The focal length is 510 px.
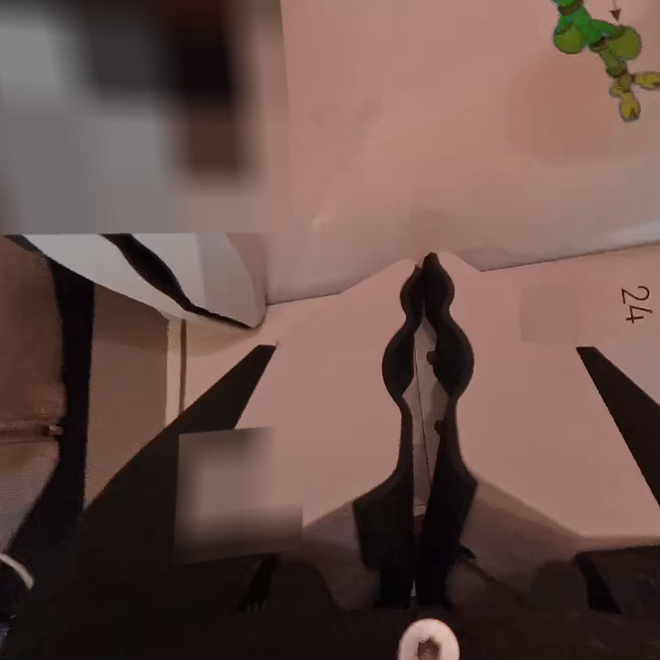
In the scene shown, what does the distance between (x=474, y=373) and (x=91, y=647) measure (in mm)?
60

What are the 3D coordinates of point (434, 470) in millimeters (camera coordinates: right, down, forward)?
(30, 38, 136)

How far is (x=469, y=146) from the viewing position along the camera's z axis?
5.51 inches

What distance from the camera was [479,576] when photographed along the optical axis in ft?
0.419

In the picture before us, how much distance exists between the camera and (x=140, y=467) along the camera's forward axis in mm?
80

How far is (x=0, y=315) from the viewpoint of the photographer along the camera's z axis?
0.961 ft

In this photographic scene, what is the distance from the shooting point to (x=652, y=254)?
114 millimetres

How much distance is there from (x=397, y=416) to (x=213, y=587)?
0.108 ft

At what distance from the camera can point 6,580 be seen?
33.7cm

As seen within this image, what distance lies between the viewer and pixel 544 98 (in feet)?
0.428

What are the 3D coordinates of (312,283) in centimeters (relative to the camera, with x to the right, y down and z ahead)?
(-0.3, -1.5, 16.1)

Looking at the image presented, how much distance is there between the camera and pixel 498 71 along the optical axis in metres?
0.138

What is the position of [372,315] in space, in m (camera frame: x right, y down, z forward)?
(0.010, -0.003, 0.103)

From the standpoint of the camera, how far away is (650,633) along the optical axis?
0.047 m

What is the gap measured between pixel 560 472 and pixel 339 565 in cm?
3.3
